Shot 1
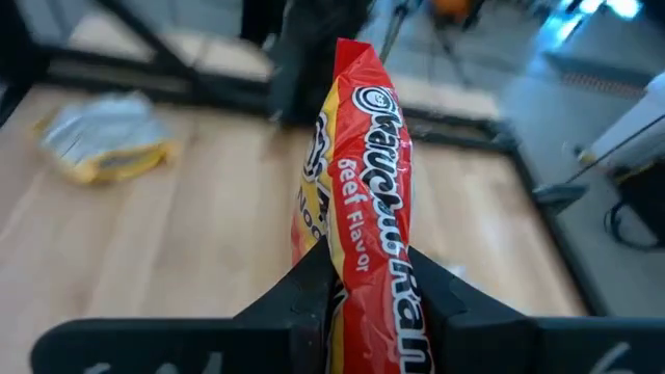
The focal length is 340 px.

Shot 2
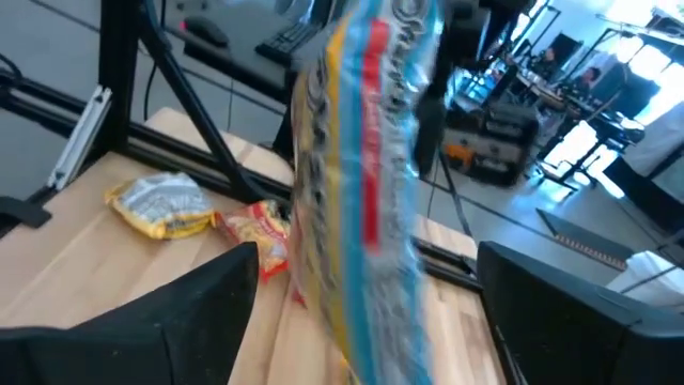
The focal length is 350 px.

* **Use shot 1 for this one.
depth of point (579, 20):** 3846 mm.
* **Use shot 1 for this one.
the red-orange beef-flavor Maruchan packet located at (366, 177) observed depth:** 90 mm.
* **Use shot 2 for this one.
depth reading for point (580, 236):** 3330 mm.
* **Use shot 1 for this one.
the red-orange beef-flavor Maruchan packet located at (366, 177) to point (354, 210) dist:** 11 mm.
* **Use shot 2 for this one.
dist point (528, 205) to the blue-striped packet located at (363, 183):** 3703 mm.
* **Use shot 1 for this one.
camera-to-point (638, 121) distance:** 1969 mm.
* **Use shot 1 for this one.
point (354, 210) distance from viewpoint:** 85 mm.
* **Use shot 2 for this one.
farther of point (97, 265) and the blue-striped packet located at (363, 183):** Point (97, 265).
